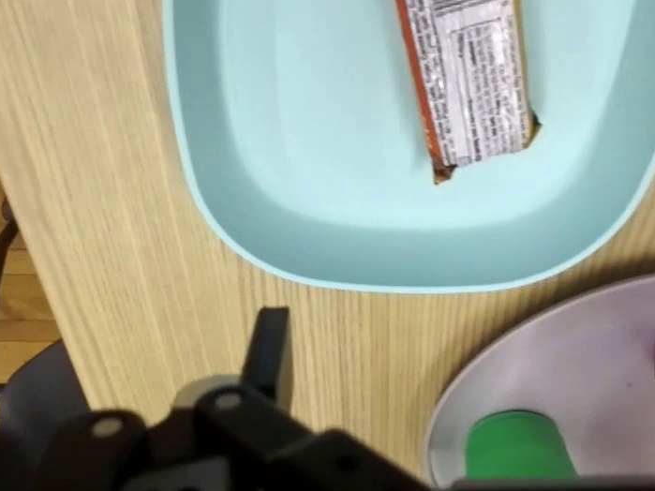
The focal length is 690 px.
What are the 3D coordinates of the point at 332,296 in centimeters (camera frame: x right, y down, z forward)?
(0.2, 2.6, 35.0)

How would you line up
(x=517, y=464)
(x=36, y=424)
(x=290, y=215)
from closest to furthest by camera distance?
(x=290, y=215)
(x=517, y=464)
(x=36, y=424)

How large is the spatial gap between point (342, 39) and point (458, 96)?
56mm

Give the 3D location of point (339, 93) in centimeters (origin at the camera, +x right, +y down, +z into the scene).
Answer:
(0.5, -6.3, 28.4)

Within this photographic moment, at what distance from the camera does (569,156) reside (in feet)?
0.971

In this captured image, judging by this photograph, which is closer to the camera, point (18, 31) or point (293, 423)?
point (293, 423)

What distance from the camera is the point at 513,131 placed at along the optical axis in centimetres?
25.3

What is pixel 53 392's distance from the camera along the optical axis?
0.839 meters

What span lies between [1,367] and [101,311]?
1.249 meters

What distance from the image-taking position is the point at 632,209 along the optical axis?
0.277 meters

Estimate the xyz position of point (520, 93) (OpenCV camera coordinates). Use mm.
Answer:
(69, -54, 245)

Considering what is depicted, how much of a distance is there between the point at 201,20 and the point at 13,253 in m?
1.146

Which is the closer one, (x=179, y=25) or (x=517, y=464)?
(x=179, y=25)

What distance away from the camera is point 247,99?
0.940 ft

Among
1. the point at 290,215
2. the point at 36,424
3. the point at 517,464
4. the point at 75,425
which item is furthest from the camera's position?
the point at 36,424

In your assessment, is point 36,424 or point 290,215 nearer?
point 290,215

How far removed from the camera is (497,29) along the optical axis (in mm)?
230

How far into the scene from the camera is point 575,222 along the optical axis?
1.005ft

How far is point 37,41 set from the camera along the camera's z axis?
0.917ft

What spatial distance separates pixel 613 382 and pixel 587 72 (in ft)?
0.603

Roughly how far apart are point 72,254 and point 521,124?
22.2 centimetres

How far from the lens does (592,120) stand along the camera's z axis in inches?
11.18

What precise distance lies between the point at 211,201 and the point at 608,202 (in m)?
0.167
